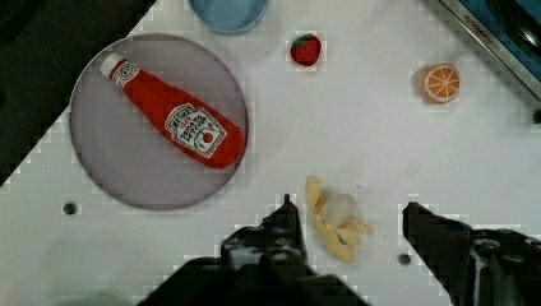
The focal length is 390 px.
**What is the distance between pixel (260,195) and the white worktop at (357,140), measured point to point, in centimetres? Format: JSON**
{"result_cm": 16.4}

**What is the distance between the camera and pixel (260,195), in centimetres? Format: JSON**
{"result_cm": 57.8}

**Compute the norm of the vector from pixel (257,110) to pixel (174,158). Report lengths in centimetres. Format: JSON**
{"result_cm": 14.0}

**I want to know how far pixel (257,110) is from the camera. Report lengths in centimetres. Format: JSON**
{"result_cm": 58.7}

**Find out if the white worktop at (357,140) is farther than 82cm from the camera
Format: JSON**
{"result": false}

